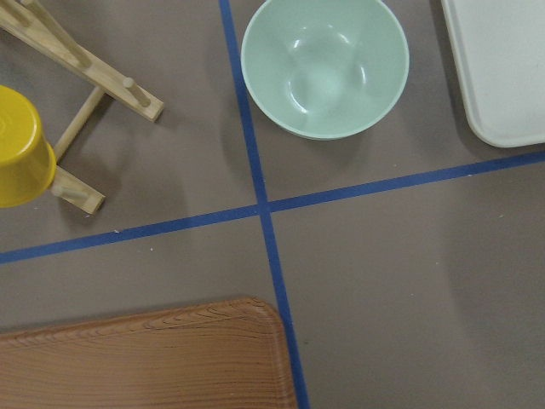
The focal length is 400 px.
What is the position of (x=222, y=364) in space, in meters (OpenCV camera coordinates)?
(-0.042, 0.134, 0.335)

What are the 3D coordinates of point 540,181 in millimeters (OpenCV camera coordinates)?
(244, -22, 359)

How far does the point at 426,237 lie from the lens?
0.357m

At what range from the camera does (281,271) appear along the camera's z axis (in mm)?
357

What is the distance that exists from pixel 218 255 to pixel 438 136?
230mm

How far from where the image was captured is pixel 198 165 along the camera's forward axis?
36.9 cm

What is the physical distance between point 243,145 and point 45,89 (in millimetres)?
199

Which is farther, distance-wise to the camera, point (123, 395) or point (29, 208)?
point (29, 208)

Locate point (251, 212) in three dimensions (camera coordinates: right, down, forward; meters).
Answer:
(-0.019, 0.006, 0.363)

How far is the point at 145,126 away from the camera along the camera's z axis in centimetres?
37.4

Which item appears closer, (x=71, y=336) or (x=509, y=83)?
(x=71, y=336)

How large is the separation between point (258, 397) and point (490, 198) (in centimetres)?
27.0

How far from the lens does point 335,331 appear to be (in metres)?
0.350

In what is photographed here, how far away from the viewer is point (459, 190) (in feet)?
1.182

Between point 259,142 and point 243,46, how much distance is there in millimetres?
86

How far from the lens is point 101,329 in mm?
341

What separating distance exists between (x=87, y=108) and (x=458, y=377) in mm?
412

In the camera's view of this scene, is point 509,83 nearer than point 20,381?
No

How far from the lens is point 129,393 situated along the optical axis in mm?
334

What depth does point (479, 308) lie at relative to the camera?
34.9cm

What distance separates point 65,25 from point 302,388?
41.0cm
